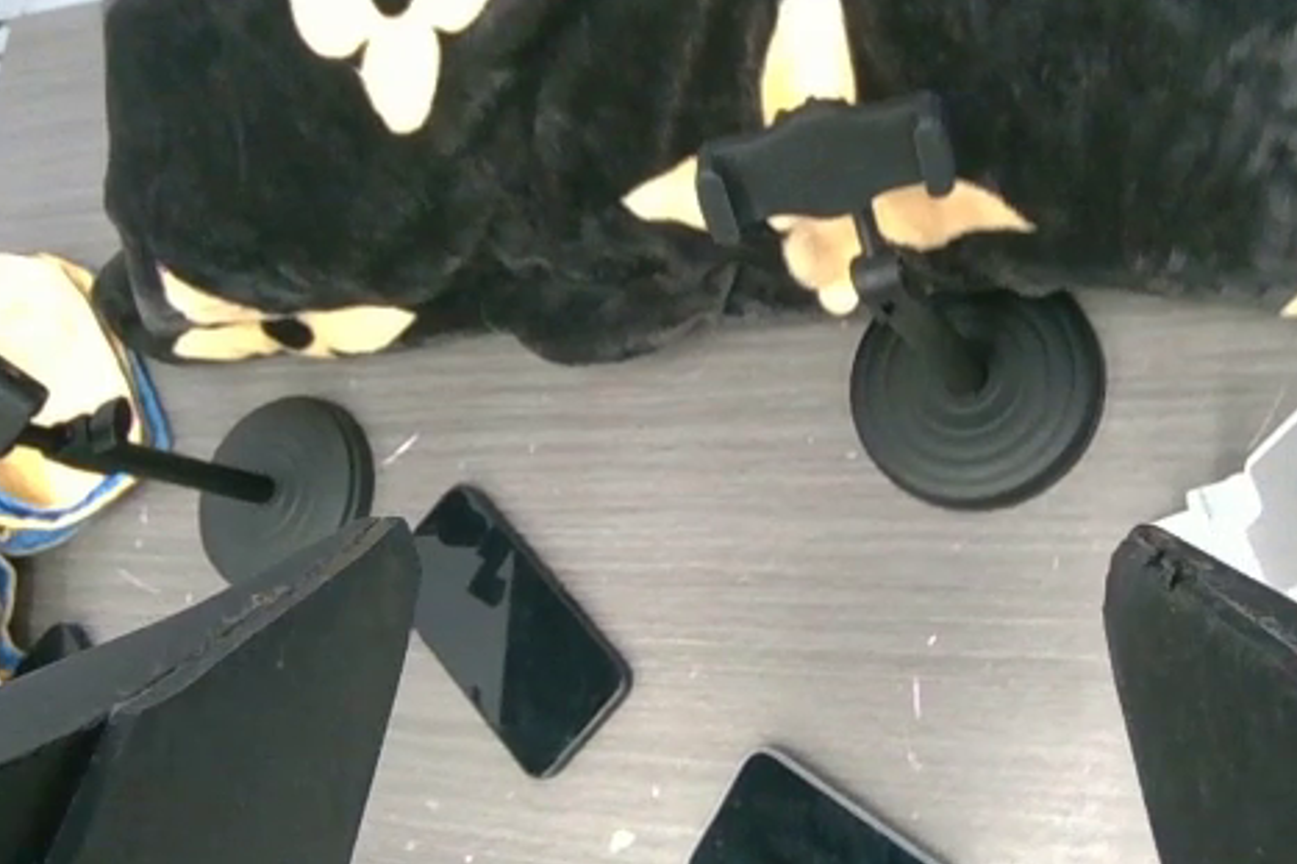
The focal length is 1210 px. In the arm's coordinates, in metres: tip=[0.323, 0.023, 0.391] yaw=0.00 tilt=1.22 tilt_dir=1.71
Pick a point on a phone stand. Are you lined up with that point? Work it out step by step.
Phone stand: pixel (981, 368)
Where the gripper would land if lowered vertically: (1101, 716)
Error right in the picture ~ -0.036 m
Error up in the picture ~ 0.145 m
Picture right, in the arm's axes = (cos(yaw), sin(yaw)) = (cos(0.00), sin(0.00)) = (1.000, 0.000)
Picture up, in the arm's axes = (-sin(yaw), cos(yaw)) = (0.000, 1.000)
Move = error right * picture right + error up * picture up = -0.036 * (1.000, 0.000) + 0.145 * (0.000, 1.000) = (-0.036, 0.145) m
New position = tip + move = (0.323, 0.023) + (-0.036, 0.145) = (0.287, 0.168) m
Length of the move = sqrt((-0.036)**2 + 0.145**2) = 0.149 m
Lined up (within 0.02 m)? 0.149 >= 0.02, so no
